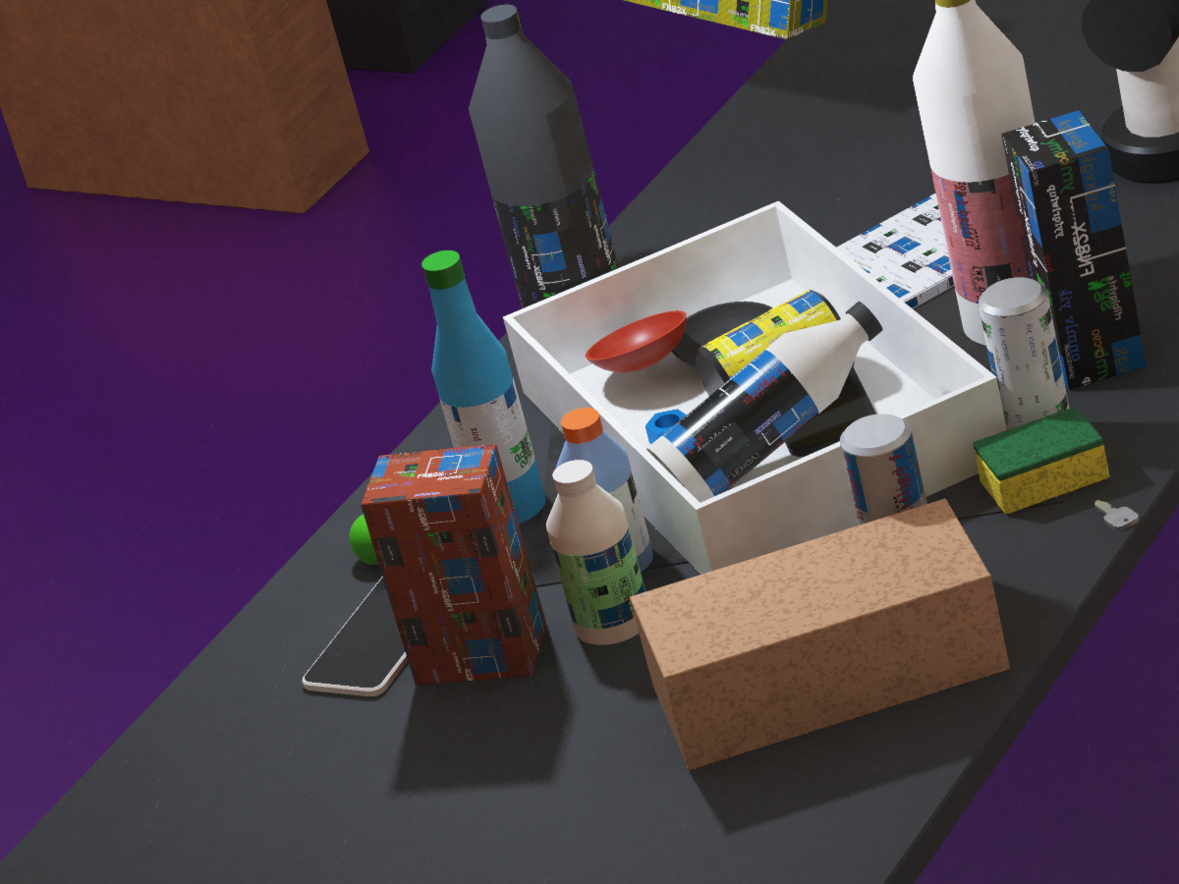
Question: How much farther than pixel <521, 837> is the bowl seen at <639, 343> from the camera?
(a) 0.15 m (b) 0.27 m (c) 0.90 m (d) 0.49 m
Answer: (d) 0.49 m

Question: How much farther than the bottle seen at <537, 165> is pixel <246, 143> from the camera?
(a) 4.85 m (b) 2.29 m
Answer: (b) 2.29 m

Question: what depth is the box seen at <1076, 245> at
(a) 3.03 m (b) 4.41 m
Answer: (a) 3.03 m

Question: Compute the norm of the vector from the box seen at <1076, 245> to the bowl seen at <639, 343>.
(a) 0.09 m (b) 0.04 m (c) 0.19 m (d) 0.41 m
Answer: (d) 0.41 m

